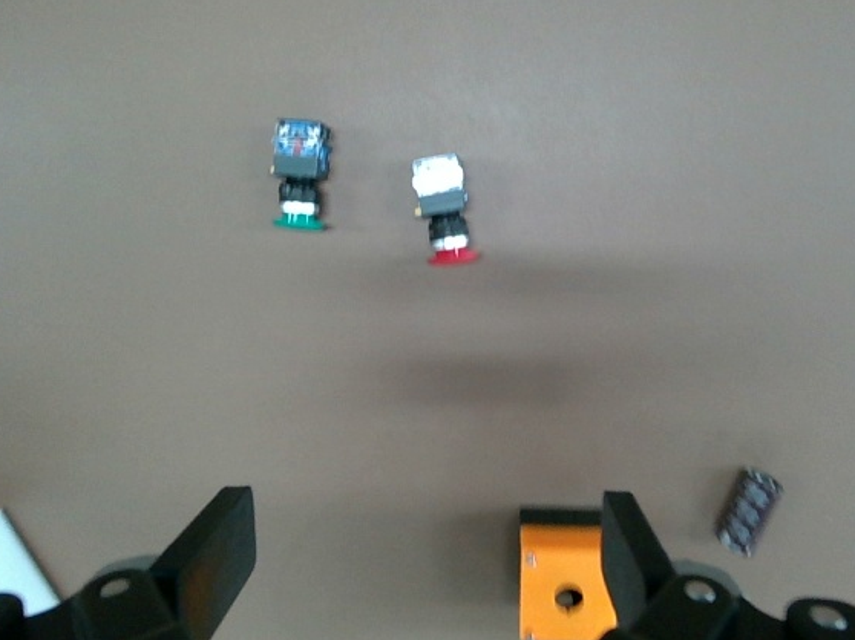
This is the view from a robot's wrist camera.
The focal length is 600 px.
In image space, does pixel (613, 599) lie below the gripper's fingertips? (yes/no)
Yes.
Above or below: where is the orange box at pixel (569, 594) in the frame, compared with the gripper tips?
In the frame, the orange box at pixel (569, 594) is below the gripper tips.
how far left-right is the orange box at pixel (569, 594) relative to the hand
Around 8.6 cm right.
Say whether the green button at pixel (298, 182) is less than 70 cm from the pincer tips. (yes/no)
yes
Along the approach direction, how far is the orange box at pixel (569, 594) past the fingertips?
Looks like 26.0 cm.
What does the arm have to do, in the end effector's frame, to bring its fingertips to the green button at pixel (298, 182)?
It's 11.5 cm left, 10.6 cm up and 28.7 cm forward.
